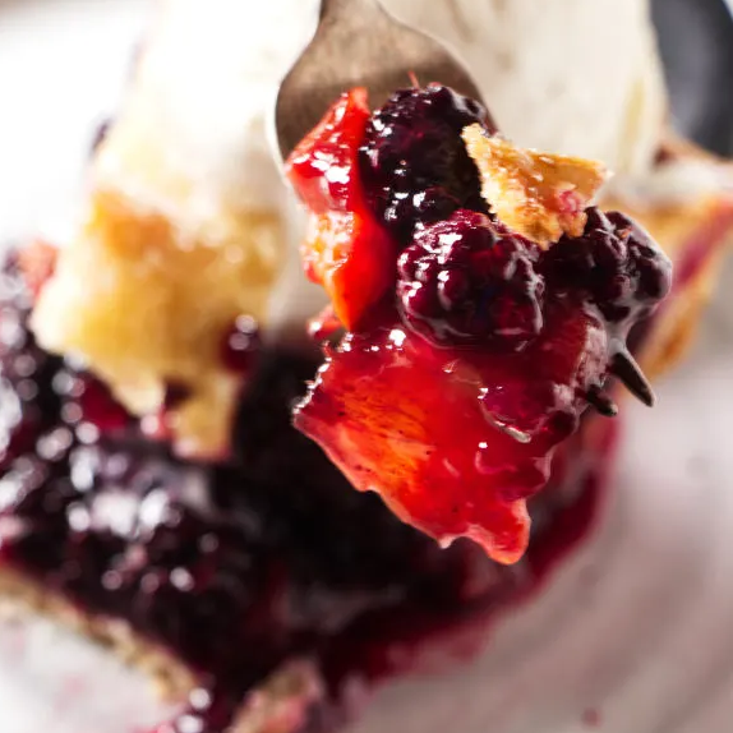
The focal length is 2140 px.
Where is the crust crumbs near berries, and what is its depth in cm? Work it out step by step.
Position in the image: (534, 185)
Endpoints: (461, 137), (584, 212)
Size in pixels = sqrt((584 - 461)^2 + (212 - 137)^2) = 144 px
Actual size ≈ 1.4 cm
Depth = focal length * actual size / size in pixels = 2140 * 1.4 / 144 = 20.8 cm
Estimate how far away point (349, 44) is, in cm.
24.6
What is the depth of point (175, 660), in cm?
28.3
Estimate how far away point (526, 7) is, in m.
0.263
